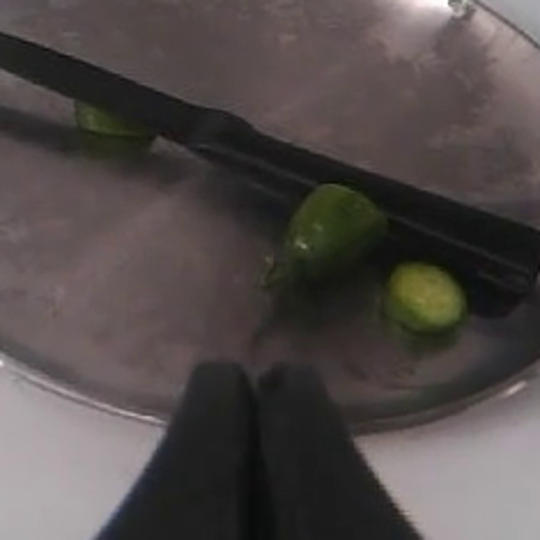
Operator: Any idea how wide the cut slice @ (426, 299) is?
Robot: Close to 2.3 cm.
